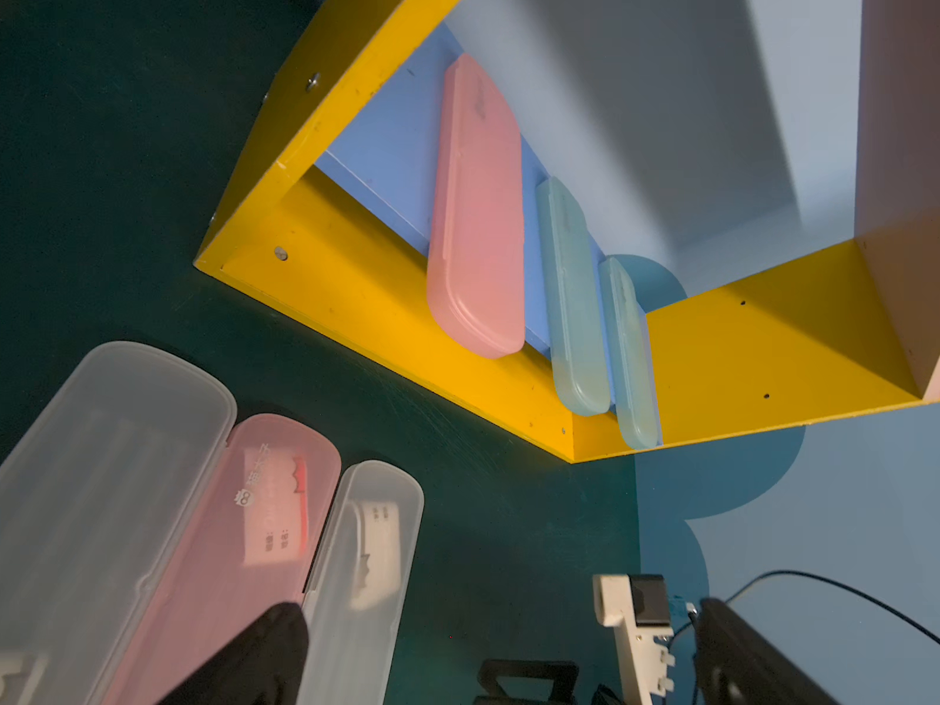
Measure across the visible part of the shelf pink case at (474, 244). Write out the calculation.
Physical size ≈ 20.0 cm
Endpoints: (473, 58), (476, 353)
Size in pixels = √((476 − 473)² + (353 − 58)²) = 295 px
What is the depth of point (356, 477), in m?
0.31
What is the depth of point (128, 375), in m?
0.21
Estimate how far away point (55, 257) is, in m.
0.21
